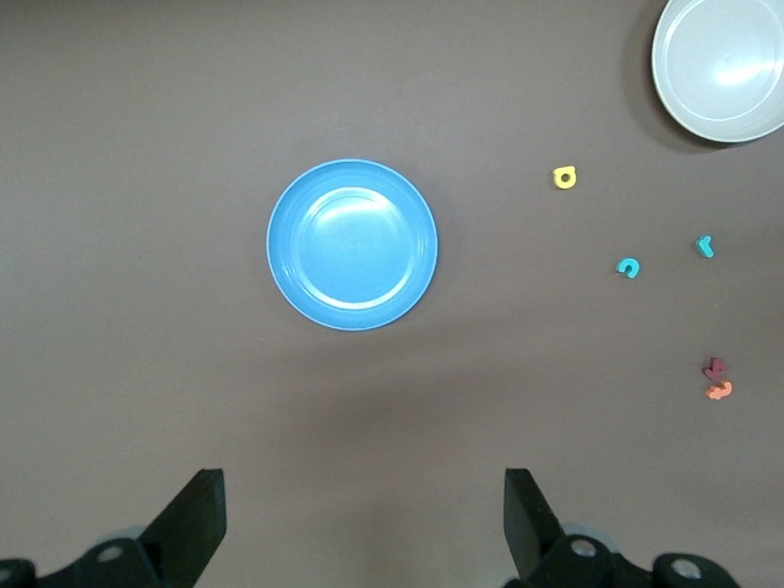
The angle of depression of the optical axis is 82°.
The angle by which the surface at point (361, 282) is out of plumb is 90°.
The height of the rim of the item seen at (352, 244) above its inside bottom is 14 millimetres.
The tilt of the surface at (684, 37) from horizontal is 2°.
